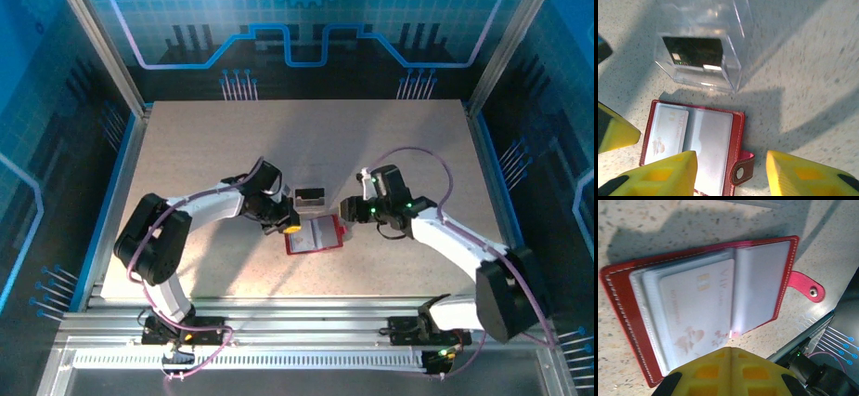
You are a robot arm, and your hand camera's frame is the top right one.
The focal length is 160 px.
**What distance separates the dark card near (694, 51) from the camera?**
18.0 cm.

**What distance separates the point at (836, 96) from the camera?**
15.4 cm.

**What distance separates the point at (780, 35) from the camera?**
18.6 cm.

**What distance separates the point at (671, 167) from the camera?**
7.0 cm.

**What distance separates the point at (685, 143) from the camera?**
20.7 cm.

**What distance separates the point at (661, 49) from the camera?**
26.5 cm.

